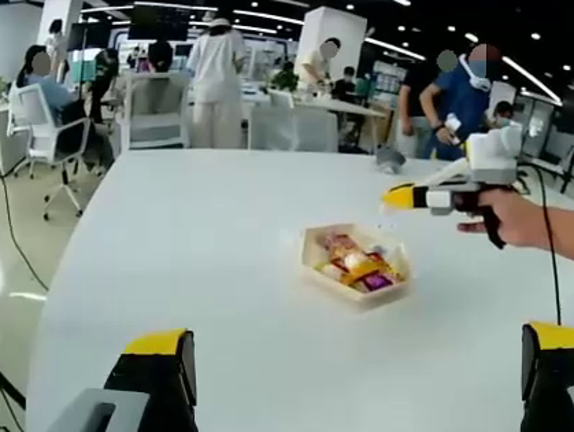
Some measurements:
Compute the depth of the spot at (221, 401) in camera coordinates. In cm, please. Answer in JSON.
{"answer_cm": 26.9}
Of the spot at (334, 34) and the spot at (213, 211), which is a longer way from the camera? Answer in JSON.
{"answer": "spot at (334, 34)"}
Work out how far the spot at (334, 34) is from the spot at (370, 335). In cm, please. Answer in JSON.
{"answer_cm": 581.1}
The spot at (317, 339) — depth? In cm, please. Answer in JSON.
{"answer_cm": 36.4}
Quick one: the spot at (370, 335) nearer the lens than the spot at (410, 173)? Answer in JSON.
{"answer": true}
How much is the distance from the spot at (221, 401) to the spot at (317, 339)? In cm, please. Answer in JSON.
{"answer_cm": 15.5}
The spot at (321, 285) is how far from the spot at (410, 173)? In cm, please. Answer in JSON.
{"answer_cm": 82.7}
